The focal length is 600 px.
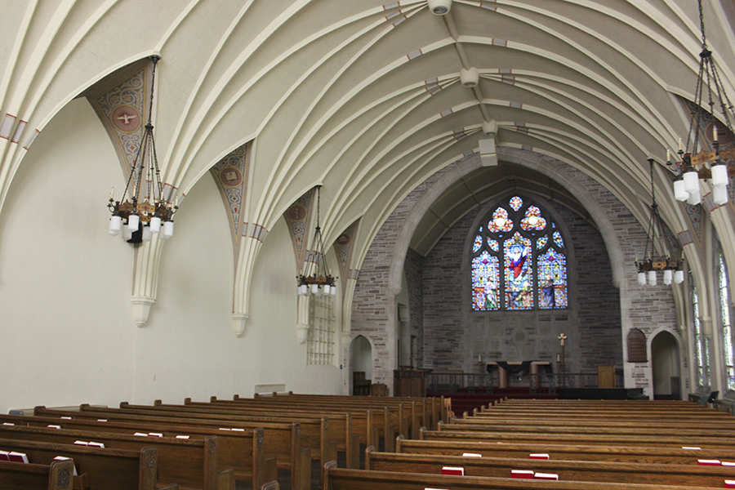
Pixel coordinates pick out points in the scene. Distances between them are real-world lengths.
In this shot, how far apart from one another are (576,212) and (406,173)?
790cm

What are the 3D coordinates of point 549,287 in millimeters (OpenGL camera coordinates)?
(6664, -1543, -22188)

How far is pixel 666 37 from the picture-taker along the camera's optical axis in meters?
9.00

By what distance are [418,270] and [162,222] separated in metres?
15.7

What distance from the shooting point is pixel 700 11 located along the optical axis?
289 inches

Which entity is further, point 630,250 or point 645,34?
point 630,250

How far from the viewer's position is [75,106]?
8789 millimetres

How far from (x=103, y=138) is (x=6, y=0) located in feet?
9.26

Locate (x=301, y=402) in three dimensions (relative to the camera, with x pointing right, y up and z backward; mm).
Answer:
(-1081, -2584, -9945)

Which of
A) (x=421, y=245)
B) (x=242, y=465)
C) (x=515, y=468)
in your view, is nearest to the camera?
(x=515, y=468)

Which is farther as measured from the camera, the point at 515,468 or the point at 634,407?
the point at 634,407

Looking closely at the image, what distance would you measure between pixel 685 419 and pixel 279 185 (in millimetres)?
8780

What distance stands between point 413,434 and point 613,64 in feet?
24.3

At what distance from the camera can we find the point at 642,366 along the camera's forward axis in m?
15.6

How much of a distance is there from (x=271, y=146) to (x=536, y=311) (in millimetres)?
13485

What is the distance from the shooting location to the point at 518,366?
20.1 m

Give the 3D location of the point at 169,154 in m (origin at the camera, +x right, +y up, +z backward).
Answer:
(-3.20, 1.46, -9.77)

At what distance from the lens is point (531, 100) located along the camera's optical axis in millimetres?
14922

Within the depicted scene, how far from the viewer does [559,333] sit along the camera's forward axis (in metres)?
21.6

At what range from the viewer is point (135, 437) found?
165 inches

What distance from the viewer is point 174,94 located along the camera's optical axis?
945 centimetres

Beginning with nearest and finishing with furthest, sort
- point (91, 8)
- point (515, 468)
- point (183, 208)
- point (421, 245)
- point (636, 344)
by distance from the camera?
point (515, 468) → point (91, 8) → point (183, 208) → point (636, 344) → point (421, 245)

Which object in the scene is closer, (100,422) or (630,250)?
(100,422)
